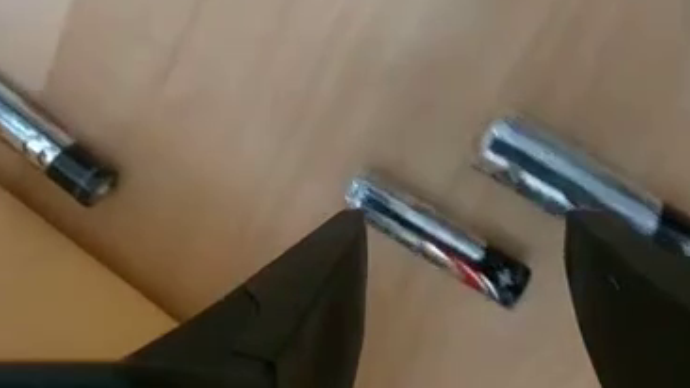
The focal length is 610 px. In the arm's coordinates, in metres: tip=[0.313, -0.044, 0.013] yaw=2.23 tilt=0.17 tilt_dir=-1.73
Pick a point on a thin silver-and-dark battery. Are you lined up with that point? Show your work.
Thin silver-and-dark battery: pixel (434, 242)
Spot straight below the gripper: (470, 195)
Offset right in the image ≈ -0.007 m
Offset up in the image ≈ -0.009 m
Image right, in the arm's axes = (cos(yaw), sin(yaw)) = (cos(2.23), sin(2.23)) = (-0.612, 0.790)
Image up, in the arm's axes = (-sin(yaw), cos(yaw)) = (-0.790, -0.612)
Move = offset right × image right + offset up × image up = -0.007 × (-0.612, 0.790) + (-0.009) × (-0.790, -0.612) = (0.011, 0.000) m
Target = tip + move = (0.313, -0.044) + (0.011, 0.000) = (0.324, -0.044) m
Length of the move = √(0.011² + 0.000²) = 0.011 m
Lined up (within 0.02 m)? 0.011 < 0.02, so yes
